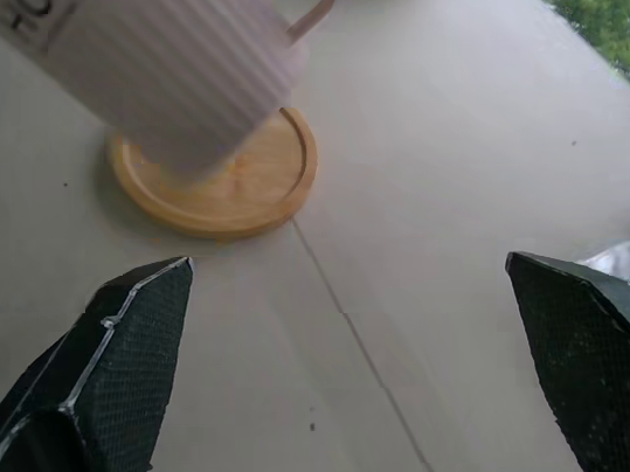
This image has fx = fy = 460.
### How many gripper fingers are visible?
Two gripper fingers

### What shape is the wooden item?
The wooden item is round.

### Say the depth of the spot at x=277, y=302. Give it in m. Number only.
0.254

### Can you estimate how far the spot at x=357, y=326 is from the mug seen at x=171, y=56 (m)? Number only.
0.168

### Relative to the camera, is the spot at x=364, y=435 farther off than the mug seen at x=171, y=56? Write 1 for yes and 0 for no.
1

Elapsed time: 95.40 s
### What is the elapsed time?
95.40 s

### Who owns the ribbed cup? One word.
Unknown

